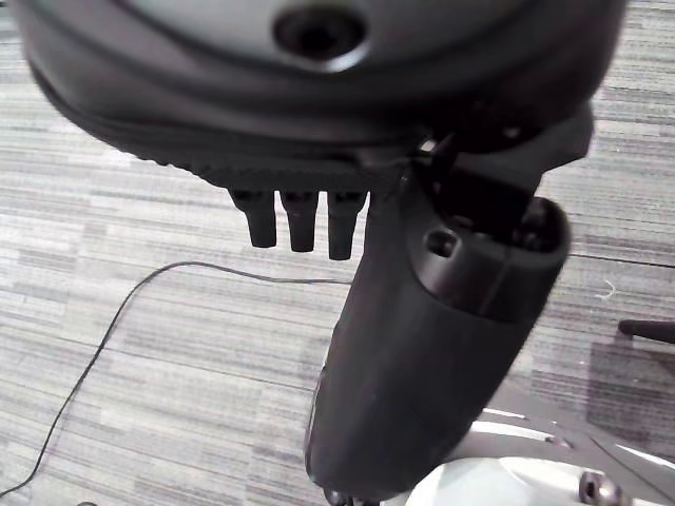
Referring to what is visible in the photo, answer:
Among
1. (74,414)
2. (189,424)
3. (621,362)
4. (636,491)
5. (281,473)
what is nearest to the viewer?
(636,491)

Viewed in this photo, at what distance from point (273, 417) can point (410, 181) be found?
0.638 meters

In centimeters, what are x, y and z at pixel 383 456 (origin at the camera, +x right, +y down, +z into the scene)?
(1.4, 5.6, 9.2)

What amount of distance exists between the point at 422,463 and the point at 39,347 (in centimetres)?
94.2

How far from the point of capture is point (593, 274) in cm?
53.7

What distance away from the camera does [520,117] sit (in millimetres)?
52

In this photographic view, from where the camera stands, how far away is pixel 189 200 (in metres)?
0.698

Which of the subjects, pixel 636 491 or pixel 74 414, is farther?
pixel 74 414

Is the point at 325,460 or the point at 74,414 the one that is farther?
the point at 74,414

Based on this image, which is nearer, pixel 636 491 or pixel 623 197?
pixel 636 491

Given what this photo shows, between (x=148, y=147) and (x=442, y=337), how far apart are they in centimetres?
7.1

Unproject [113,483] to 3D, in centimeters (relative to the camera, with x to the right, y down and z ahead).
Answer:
(-45.6, 45.0, 64.3)

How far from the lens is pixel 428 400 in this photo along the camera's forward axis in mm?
80

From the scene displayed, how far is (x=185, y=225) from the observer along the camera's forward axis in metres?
0.693

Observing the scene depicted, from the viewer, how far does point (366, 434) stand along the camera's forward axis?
0.296ft

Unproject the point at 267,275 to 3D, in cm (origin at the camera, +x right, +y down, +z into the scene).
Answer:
(-14.2, 2.4, 64.7)

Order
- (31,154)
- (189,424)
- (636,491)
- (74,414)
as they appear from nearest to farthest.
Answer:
(636,491), (189,424), (74,414), (31,154)

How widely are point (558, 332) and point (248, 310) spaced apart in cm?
56.7

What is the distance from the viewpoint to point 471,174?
0.206 feet

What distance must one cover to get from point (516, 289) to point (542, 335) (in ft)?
1.904

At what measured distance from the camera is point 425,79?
47mm

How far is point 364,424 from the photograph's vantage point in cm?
8.9

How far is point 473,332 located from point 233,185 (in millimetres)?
66
